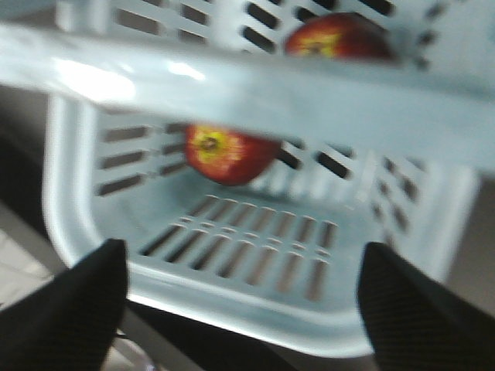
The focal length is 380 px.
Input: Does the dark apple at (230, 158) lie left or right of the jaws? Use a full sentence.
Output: The dark apple at (230, 158) lies to the gripper's left.
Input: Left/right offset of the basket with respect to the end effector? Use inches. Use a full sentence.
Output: Compared with the fingertips, the basket sits off to the side by 0.2 in to the right.
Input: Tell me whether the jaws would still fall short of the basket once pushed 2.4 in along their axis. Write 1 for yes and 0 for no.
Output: 1
